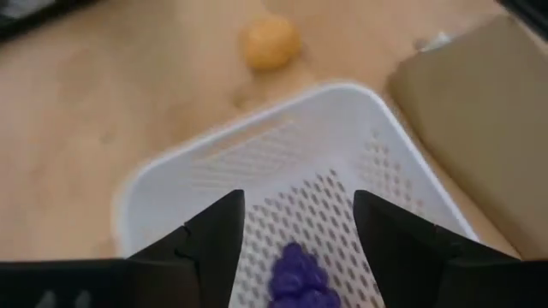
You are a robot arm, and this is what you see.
How far should you strafe to line up with the flat brown slab at (479, 102)?
=> Right 0.13 m
Compute the distance along the gripper's forward axis from the finger tips to the flat brown slab at (479, 102).
=> 0.10 m
